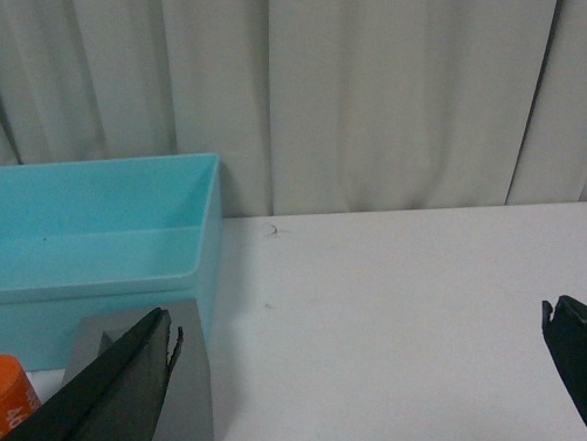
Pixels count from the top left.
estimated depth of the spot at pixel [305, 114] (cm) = 53.4
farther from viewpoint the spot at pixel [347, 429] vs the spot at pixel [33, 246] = spot at pixel [33, 246]
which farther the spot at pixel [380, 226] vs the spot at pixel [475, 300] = spot at pixel [380, 226]
